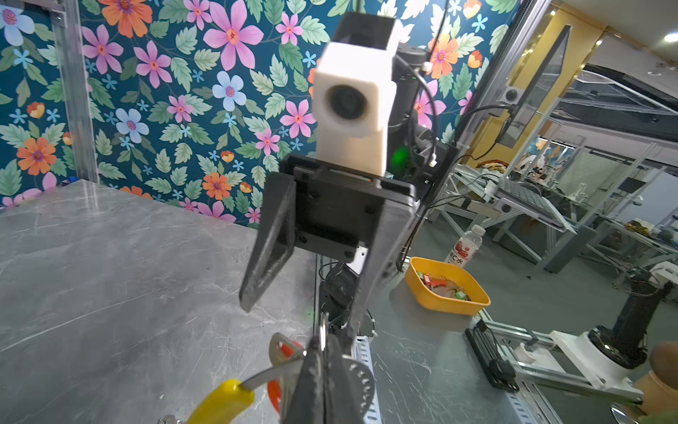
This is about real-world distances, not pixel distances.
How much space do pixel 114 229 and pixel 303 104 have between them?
552mm

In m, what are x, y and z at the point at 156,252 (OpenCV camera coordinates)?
(-0.397, 0.083, 0.559)

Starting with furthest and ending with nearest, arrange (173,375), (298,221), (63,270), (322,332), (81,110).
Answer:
1. (81,110)
2. (63,270)
3. (173,375)
4. (298,221)
5. (322,332)

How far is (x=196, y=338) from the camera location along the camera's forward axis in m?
0.435

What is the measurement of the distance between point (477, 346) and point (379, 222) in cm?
67.4

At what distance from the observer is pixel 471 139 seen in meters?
0.647

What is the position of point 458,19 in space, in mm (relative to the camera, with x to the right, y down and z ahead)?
(317, -432, 561)

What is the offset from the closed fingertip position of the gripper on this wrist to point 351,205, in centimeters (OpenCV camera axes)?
(2.0, -5.7, 7.9)

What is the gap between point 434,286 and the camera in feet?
2.551

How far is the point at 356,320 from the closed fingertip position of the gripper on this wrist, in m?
0.038

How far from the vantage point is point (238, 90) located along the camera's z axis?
634 mm

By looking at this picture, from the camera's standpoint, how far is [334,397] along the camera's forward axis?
0.064 metres

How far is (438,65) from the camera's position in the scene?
604mm

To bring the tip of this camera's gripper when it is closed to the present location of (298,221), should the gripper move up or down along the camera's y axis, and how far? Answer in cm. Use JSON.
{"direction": "up", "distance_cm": 4.5}

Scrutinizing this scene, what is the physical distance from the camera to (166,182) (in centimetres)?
74.9

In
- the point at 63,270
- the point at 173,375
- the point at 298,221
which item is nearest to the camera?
the point at 298,221

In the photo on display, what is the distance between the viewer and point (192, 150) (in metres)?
0.705

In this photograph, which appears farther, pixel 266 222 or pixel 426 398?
pixel 426 398

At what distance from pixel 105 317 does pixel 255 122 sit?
1.706ft

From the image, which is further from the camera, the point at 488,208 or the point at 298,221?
the point at 488,208

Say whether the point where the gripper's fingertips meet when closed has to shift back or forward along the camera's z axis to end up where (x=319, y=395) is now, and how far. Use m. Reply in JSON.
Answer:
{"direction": "back", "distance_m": 0.029}

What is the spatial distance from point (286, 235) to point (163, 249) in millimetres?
536

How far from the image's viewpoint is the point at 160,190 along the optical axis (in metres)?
0.762

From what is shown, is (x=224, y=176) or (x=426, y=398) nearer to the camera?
(x=426, y=398)

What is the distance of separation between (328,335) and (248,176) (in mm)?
714

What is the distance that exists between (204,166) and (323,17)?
50.1 centimetres

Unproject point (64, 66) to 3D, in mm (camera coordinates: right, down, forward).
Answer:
(-643, -343, 582)
